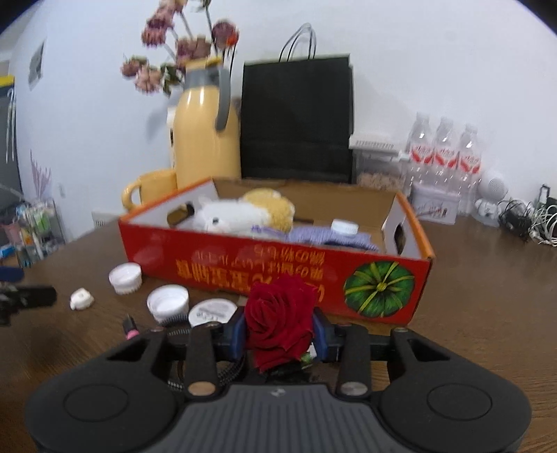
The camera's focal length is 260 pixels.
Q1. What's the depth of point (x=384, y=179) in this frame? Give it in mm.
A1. 476 mm

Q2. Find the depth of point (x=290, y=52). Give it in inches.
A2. 20.3 in

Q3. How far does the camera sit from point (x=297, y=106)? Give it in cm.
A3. 49.3 cm

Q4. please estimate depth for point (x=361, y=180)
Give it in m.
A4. 0.500 m

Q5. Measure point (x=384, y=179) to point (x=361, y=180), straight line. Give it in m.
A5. 0.048 m

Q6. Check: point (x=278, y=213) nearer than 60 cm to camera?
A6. yes

